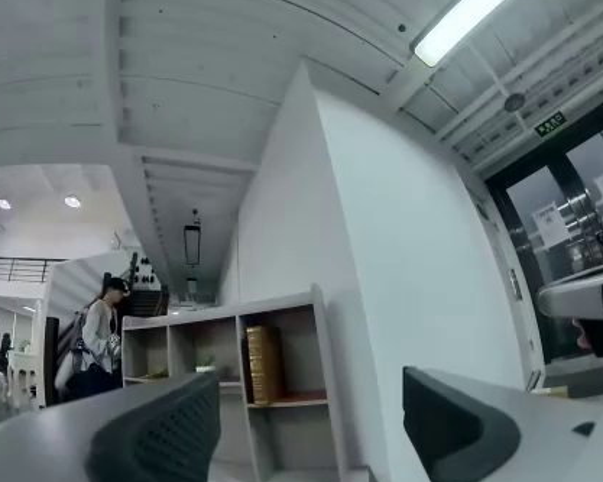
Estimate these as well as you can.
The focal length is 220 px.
### distance camera the spot at pixel (506, 196)
The camera is separated from the spot at pixel (506, 196) by 211 centimetres.

### distance camera the spot at pixel (207, 230)
The camera is separated from the spot at pixel (207, 230) by 319 centimetres.

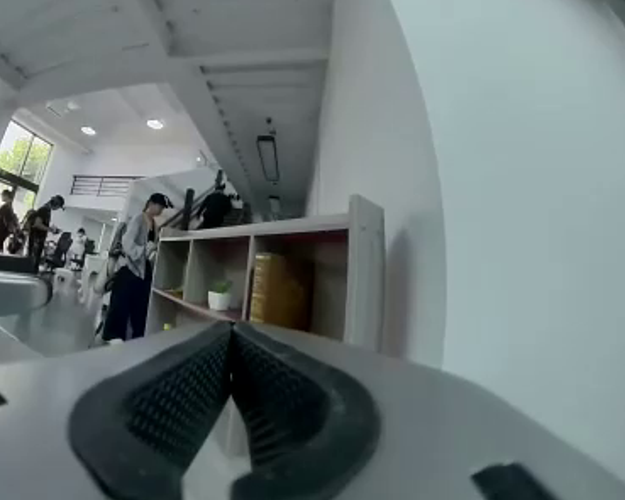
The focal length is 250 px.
### distance camera the spot at pixel (85, 38)
The camera is separated from the spot at pixel (85, 38) by 107 centimetres.

### distance camera the spot at pixel (95, 211)
The camera is separated from the spot at pixel (95, 211) by 633 centimetres.

